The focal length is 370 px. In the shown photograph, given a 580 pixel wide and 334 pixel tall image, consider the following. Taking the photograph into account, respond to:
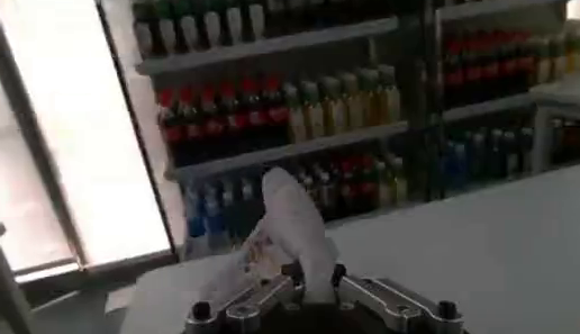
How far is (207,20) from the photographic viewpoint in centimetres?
119.5

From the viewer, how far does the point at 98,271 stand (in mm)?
1986

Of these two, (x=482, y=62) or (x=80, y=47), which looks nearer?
(x=482, y=62)

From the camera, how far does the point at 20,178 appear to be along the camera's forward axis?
71.33 inches

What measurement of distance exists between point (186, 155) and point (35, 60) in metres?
0.988

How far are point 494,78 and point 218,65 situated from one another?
1.070m

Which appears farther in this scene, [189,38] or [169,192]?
[169,192]

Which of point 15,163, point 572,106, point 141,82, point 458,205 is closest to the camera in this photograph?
point 458,205

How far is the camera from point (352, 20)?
1.319m

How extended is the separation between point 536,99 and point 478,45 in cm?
29.6

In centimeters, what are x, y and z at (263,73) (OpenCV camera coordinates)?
(-10.2, -35.7, 143.6)

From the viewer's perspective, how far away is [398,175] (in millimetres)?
1430

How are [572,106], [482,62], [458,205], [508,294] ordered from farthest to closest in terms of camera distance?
1. [482,62]
2. [572,106]
3. [458,205]
4. [508,294]

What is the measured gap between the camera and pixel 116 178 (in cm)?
188.2

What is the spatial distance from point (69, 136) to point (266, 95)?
3.661 ft

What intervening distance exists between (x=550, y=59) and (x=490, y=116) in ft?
0.976

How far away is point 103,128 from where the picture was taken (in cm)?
180.4

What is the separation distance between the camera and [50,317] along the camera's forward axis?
5.992 feet

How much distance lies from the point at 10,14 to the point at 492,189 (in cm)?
196.9

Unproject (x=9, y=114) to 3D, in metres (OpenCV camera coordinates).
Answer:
(-1.306, -0.246, 1.720)

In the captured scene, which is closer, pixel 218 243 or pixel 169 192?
pixel 218 243

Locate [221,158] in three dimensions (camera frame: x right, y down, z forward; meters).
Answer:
(-0.234, -0.030, 1.280)

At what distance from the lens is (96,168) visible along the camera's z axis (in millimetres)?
1851
